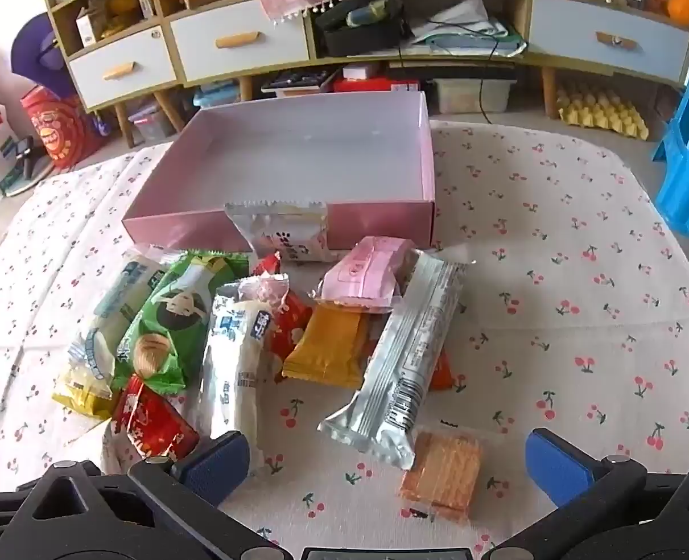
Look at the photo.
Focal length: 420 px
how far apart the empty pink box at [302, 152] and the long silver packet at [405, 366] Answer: 28.9 cm
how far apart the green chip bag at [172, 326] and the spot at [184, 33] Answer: 104.1 cm
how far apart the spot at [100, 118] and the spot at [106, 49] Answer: 30.2 cm
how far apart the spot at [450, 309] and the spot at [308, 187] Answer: 19.8 cm
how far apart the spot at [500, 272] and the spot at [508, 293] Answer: 2.0 cm
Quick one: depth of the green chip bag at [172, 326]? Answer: 24.1 cm
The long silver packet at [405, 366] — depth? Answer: 20.9 cm
